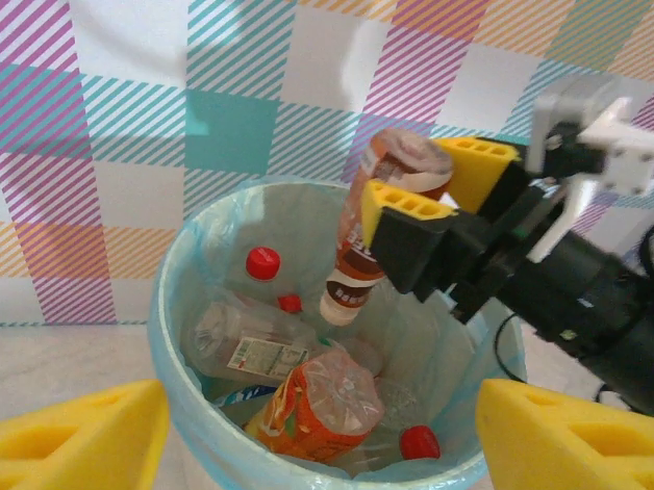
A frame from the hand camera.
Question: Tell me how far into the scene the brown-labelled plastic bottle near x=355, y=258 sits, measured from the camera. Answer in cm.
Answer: Close to 29 centimeters.

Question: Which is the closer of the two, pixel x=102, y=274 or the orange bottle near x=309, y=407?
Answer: The orange bottle near x=309, y=407, I think.

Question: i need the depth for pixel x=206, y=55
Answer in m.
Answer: Roughly 0.36 meters from the viewpoint.

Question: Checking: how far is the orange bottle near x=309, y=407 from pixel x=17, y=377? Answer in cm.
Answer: Somewhere around 43 centimeters.

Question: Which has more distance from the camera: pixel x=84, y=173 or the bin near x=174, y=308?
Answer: Pixel x=84, y=173 is further.

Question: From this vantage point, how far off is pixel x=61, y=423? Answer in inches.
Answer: Approximately 3 inches.

